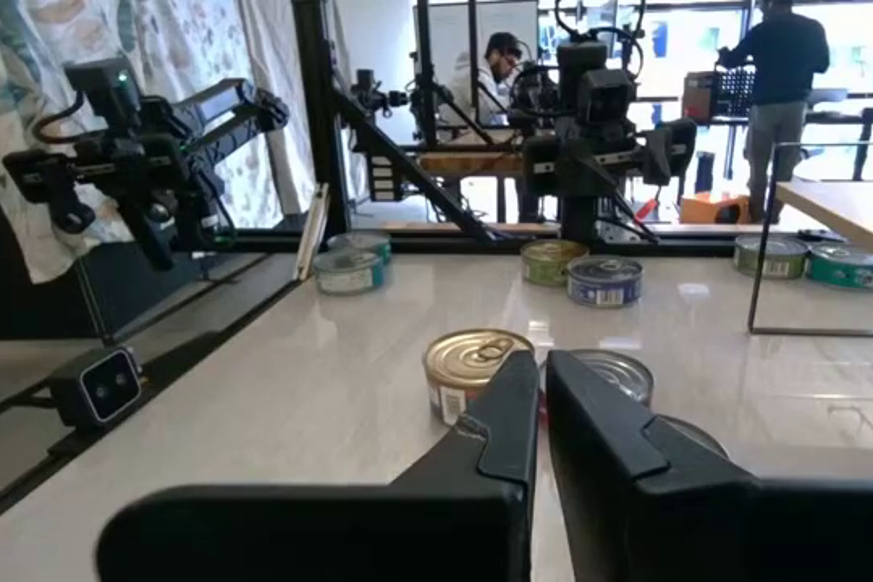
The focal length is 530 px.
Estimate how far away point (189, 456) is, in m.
0.355
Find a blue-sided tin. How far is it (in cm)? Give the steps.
Pixel: (605, 277)
Endpoints: (568, 281), (641, 281)
Size in the image = 641 − 568 = 73 px
Real size ≈ 7.7 cm
Depth = focal length × real size ÷ size in the image = 530 × 7.7 ÷ 73 = 55.9 cm
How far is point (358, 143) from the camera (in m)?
0.722
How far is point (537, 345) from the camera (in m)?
0.477
